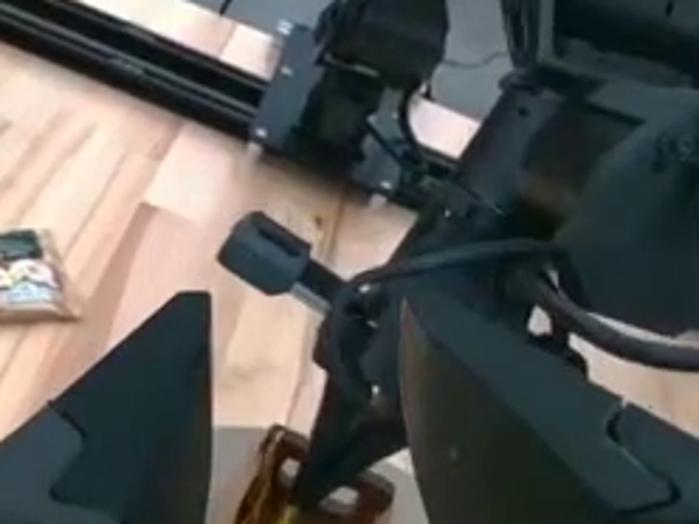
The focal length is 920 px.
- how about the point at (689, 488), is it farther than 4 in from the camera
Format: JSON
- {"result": false}
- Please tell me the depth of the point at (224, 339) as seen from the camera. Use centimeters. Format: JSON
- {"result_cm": 57.8}
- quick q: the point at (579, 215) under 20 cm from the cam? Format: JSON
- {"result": false}
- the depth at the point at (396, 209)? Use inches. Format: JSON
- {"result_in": 29.5}
